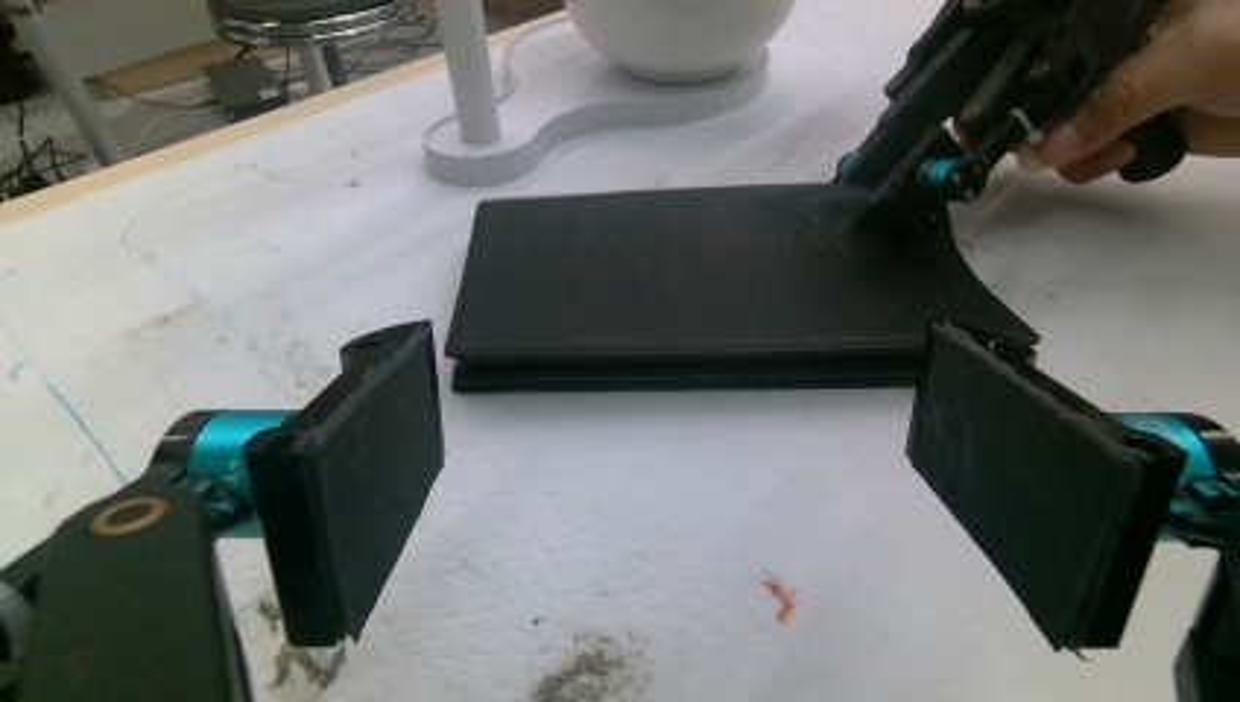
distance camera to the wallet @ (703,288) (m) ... 0.222
